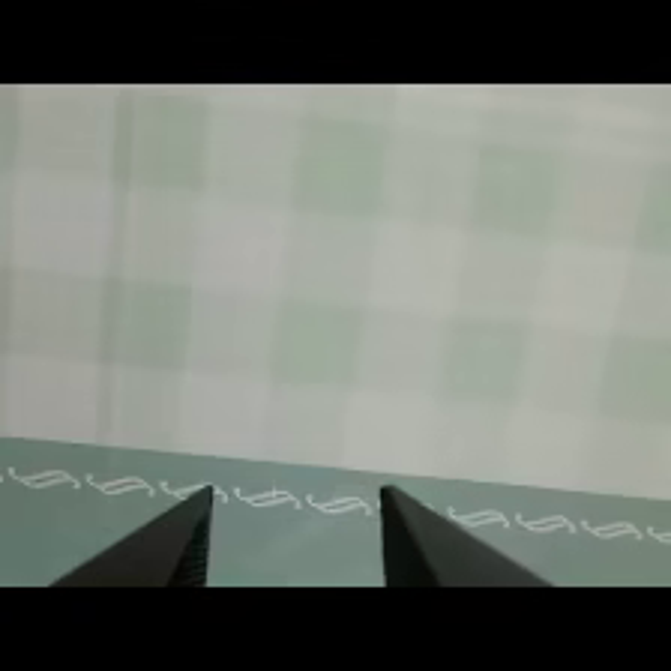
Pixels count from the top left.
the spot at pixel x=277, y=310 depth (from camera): 0.320 meters.
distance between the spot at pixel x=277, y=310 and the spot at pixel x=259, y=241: 0.033 meters.
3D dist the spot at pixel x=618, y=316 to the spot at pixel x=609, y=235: 0.040 meters.
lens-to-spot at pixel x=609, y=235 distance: 0.319 meters.
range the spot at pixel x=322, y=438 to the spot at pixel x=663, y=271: 0.180 meters.
